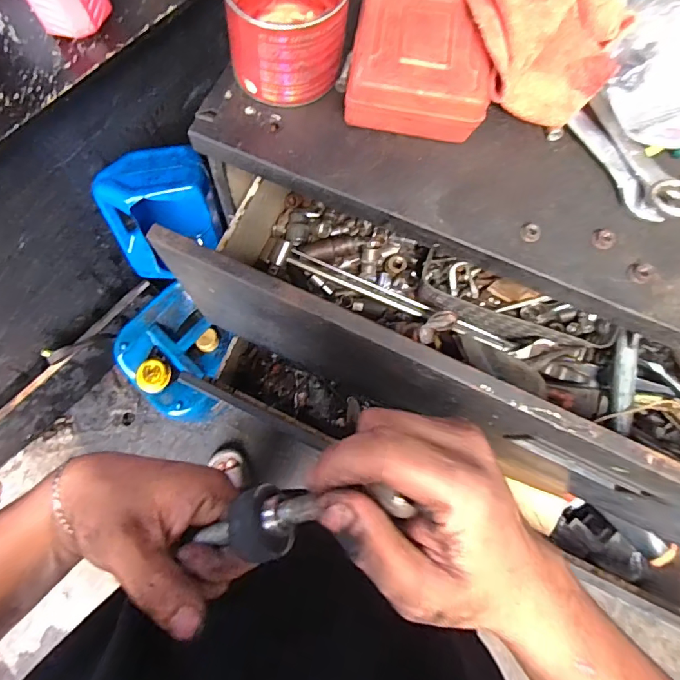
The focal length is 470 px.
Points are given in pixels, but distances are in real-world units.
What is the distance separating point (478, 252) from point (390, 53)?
179 millimetres

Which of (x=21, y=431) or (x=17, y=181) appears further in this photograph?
(x=21, y=431)

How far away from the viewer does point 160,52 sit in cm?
72.9

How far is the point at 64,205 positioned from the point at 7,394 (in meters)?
0.604

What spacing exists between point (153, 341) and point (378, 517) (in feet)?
3.176

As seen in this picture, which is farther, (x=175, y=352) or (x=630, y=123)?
(x=175, y=352)

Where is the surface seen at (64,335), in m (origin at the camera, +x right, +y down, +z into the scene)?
(-0.709, -0.018, 1.142)

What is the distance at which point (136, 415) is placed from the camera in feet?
4.480

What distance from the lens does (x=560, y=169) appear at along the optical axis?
1.351 ft

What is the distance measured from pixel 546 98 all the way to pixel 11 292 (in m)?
0.956

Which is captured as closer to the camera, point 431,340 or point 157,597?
point 157,597

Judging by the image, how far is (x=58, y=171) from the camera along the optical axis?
29.00 inches

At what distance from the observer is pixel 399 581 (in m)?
0.221

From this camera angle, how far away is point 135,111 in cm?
79.3

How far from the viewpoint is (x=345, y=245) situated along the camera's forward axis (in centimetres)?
67.9

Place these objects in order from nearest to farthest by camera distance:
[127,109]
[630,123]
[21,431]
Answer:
1. [630,123]
2. [127,109]
3. [21,431]

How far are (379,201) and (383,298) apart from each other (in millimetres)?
317

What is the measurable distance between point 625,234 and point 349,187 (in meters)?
0.231

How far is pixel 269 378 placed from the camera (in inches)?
36.59

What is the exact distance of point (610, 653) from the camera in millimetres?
271

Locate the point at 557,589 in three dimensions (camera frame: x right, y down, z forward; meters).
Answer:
(0.104, 0.117, 0.267)

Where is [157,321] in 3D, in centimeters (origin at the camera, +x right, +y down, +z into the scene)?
(-43.5, -5.0, 107.2)

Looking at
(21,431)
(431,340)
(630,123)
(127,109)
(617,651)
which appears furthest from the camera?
(21,431)
